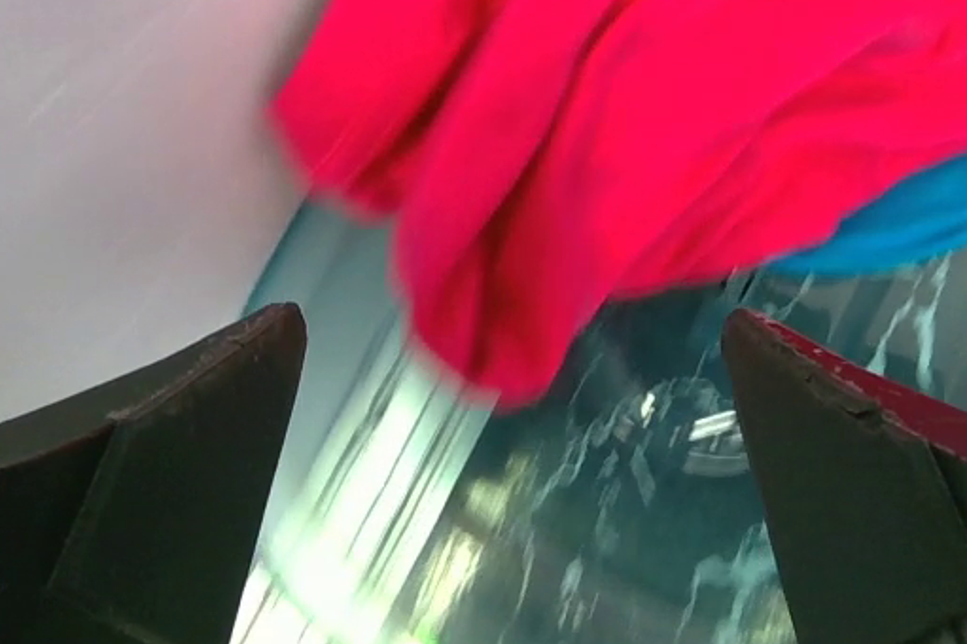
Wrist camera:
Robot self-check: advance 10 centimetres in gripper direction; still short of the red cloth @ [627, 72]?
no
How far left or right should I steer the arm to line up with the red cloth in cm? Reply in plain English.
About 2.6 centimetres to the right, I think.
